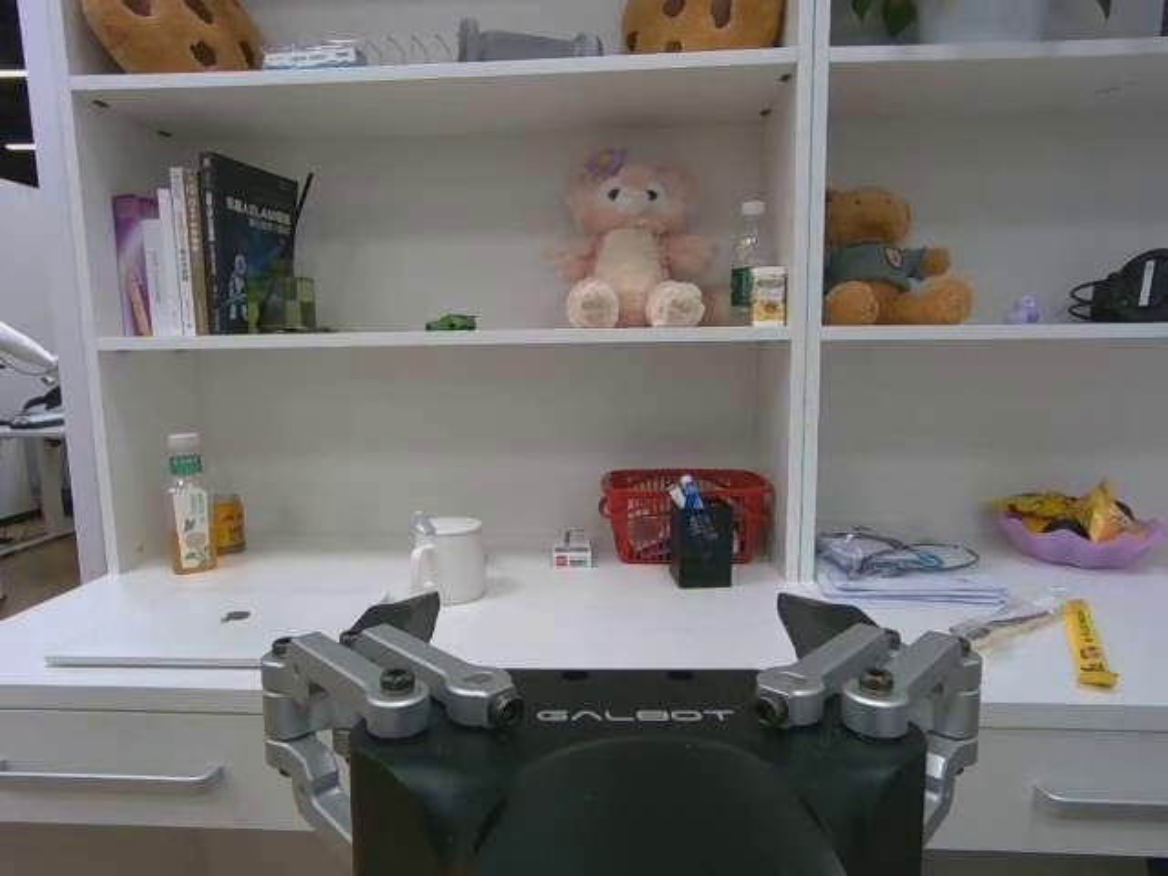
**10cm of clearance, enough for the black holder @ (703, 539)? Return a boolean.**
True

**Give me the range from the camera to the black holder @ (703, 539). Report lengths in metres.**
Around 0.952m.

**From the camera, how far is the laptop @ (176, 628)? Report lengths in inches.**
Around 31.9in.

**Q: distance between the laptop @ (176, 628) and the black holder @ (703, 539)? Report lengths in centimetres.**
Around 64.6cm.

